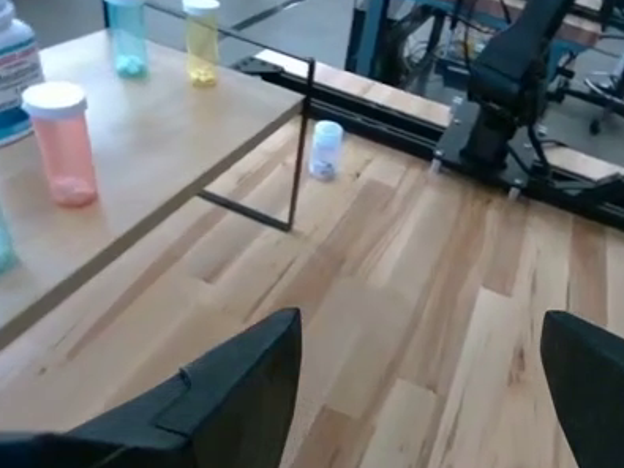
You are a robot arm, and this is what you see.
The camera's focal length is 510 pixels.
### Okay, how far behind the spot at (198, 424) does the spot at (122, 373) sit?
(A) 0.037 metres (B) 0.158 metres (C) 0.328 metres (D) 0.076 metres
C

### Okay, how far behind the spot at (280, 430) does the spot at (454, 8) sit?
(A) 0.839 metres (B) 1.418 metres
B

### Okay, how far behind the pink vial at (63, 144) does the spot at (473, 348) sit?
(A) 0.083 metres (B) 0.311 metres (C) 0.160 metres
C

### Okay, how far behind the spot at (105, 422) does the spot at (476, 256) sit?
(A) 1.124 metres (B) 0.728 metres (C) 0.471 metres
C

